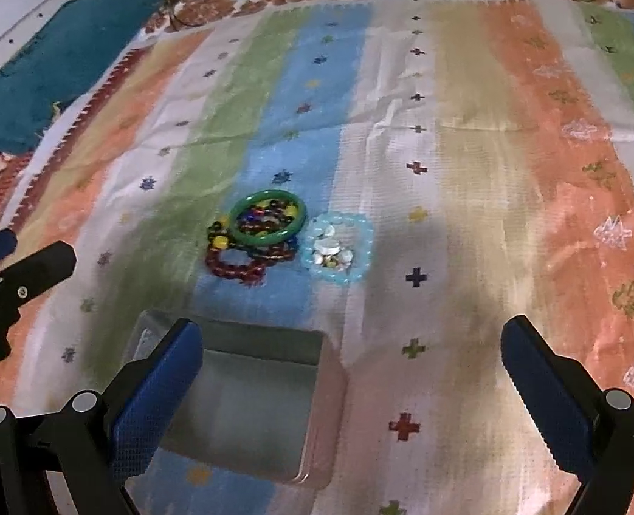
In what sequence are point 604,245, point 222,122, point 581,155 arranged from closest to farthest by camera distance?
point 604,245
point 581,155
point 222,122

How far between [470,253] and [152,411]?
0.262 meters

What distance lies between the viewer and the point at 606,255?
9.81 inches

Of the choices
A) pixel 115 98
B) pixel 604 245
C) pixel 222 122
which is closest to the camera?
pixel 604 245

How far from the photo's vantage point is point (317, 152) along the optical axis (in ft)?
1.276

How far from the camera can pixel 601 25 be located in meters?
0.410

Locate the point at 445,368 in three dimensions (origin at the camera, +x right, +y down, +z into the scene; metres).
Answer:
(0.086, 0.078, 0.239)

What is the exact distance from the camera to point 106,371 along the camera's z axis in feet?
0.990

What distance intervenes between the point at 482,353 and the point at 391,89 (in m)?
0.327

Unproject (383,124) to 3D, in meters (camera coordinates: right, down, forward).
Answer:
(0.071, -0.143, 0.381)

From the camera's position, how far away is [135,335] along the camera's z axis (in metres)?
0.245

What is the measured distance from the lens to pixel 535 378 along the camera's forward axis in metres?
0.085

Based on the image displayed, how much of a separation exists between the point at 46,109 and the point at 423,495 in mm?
905

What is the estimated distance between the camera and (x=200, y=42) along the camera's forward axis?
25.20 inches

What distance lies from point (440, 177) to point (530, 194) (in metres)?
0.087

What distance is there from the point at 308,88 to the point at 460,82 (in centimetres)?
19.9

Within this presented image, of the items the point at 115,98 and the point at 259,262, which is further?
the point at 115,98

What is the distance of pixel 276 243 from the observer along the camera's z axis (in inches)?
13.08

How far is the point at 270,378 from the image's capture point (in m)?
0.269

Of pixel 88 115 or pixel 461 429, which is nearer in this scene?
pixel 461 429

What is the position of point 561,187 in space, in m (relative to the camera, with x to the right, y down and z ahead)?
(0.226, -0.062, 0.290)

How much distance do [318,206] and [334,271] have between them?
7.7 cm

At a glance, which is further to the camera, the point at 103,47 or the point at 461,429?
the point at 103,47
